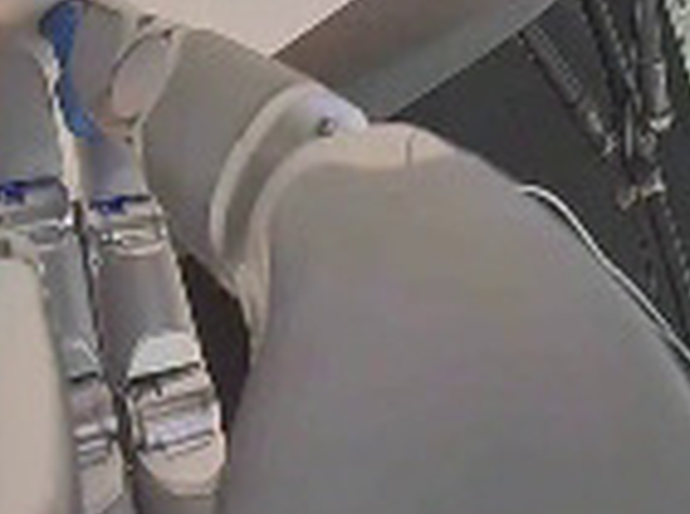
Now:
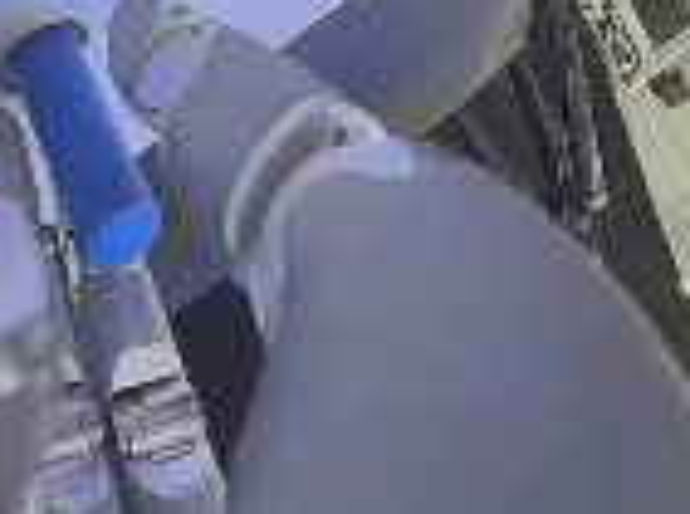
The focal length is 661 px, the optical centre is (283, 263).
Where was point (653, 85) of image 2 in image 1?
out of view
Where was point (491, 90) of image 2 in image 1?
[560, 9]
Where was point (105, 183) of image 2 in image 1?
moved
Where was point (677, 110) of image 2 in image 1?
out of view
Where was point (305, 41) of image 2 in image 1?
out of view
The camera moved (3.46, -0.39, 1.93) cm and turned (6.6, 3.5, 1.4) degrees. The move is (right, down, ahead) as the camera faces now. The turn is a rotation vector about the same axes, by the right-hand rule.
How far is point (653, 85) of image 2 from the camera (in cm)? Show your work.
Match in image 1: out of view, so can't triangulate
Estimated depth ≈ 319.6 cm
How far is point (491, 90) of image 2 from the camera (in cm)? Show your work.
Match in image 1: (560, 9)
Lens distortion: too large to triangulate
Estimated depth ≈ 69.2 cm
